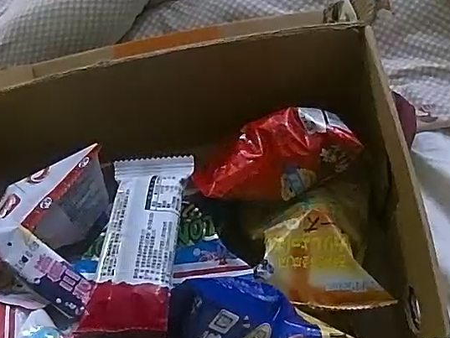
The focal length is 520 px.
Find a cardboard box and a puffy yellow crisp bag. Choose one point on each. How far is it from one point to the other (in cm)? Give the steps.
Cardboard box: pixel (172, 93), depth ~ 31.4 cm
Puffy yellow crisp bag: pixel (316, 236), depth ~ 27.1 cm
Difference in the image plane ~ 11.8 cm
Depth difference = 31.4 - 27.1 = 4.3 cm
Straight-line distance = sqrt(difference in the image plane**2 + depth difference**2) = sqrt(11.8**2 + 4.3**2) = 12.6 cm
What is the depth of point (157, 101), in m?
0.320
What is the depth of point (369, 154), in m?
0.319
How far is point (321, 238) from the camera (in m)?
0.270
